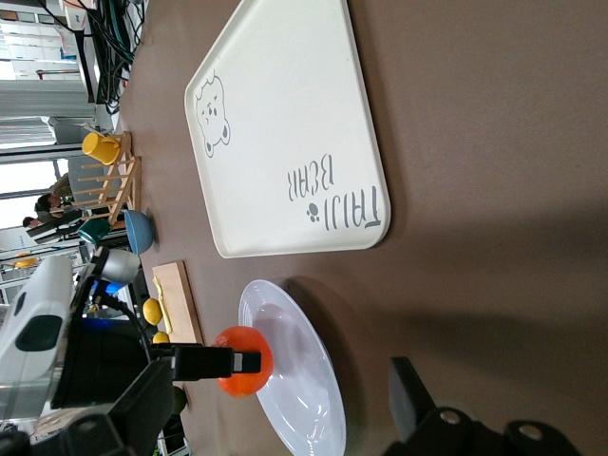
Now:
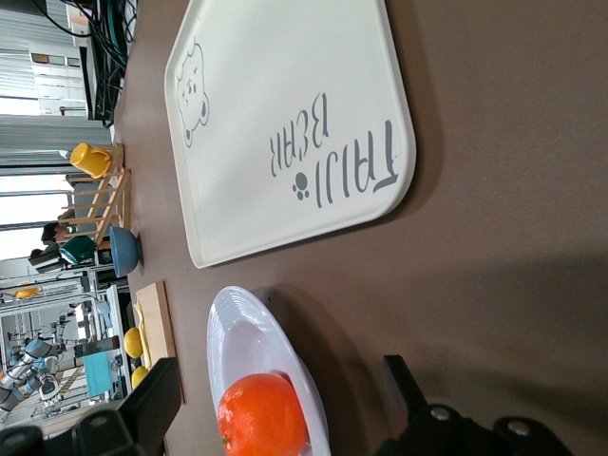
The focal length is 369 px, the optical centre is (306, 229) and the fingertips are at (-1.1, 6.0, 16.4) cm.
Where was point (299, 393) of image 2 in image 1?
[316, 355]
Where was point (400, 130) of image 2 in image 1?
[381, 194]
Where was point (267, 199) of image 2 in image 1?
[285, 216]
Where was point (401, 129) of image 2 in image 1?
[382, 194]
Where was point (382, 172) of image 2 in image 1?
[370, 217]
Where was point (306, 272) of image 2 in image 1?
[317, 271]
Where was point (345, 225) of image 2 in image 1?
[347, 248]
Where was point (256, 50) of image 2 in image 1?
[275, 104]
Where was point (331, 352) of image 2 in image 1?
[336, 325]
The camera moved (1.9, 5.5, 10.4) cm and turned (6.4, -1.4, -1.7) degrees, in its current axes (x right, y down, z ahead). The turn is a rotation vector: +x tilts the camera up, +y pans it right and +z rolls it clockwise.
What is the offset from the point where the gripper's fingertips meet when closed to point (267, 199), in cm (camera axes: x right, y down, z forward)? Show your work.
Match in image 1: (285, 216)
Lens distortion: small
Corrected for the turn = (285, 216) rotated by (-6.4, 1.4, 1.7) degrees = (294, 257)
Parallax in y = 257 - 199 = 58 px
Pixels from centre = 257 - 229 = 28 px
Depth = (focal length * move down - pixels from centre * move ahead) / parallax = (369 * 5.5 - 28 * 10.4) / 58 = (2029.5 - 291.2) / 58 = 1738.3 / 58 = 30.0 cm
Right of the camera = (x - centre x) * depth / focal length = (267 - 306) * 30.0 / 369 = -3.2 cm
Down from the camera = (y - centre y) * depth / focal length = (199 - 229) * 30.0 / 369 = -2.4 cm
From the fingertips = (right, down, depth) - fingertips = (-3.2, -2.4, 30.0) - (-1.1, 6.0, 16.4) = (-2.1, -8.4, 13.6) cm
Between the fingers? no
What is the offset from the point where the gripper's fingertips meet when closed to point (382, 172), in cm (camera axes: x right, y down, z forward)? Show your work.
Match in image 1: (370, 217)
Lens distortion: small
Corrected for the turn = (370, 217) rotated by (-6.4, 1.4, 1.7) degrees = (379, 260)
Parallax in y = 260 - 172 = 88 px
Pixels from centre = 260 - 229 = 31 px
Depth = (focal length * move down - pixels from centre * move ahead) / parallax = (369 * 5.5 - 31 * 10.4) / 88 = (2029.5 - 322.4) / 88 = 1707.1 / 88 = 19.4 cm
Right of the camera = (x - centre x) * depth / focal length = (382 - 306) * 19.4 / 369 = 4.0 cm
Down from the camera = (y - centre y) * depth / focal length = (172 - 229) * 19.4 / 369 = -3.0 cm
From the fingertips = (right, down, depth) - fingertips = (4.0, -3.0, 19.4) - (-1.1, 6.0, 16.4) = (5.1, -9.0, 3.0) cm
Between the fingers? no
